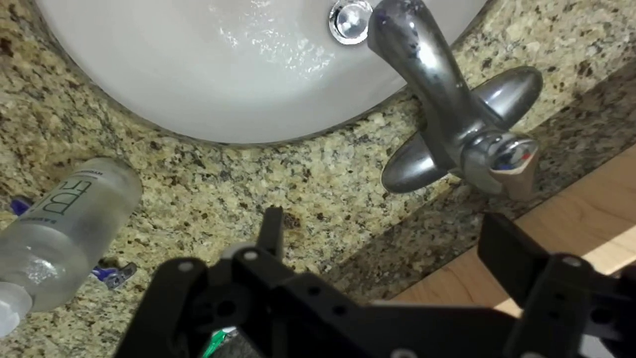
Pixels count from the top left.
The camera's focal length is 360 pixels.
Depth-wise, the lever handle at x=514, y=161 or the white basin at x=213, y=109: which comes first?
the lever handle
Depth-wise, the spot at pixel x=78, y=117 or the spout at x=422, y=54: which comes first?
the spout at x=422, y=54
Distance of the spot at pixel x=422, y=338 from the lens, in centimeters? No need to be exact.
8 cm
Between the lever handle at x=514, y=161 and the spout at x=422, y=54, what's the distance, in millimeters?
85 mm
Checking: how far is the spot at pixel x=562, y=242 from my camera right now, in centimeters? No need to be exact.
24 cm
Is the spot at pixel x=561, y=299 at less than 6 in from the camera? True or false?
true
